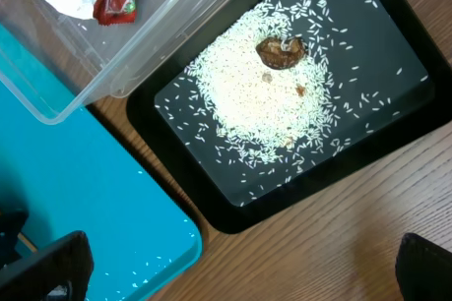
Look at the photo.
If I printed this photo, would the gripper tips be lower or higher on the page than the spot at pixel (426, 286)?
higher
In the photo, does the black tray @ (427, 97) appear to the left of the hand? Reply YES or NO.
NO
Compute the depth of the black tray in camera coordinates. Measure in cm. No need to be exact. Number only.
29
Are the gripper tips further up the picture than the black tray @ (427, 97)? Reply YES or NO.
NO
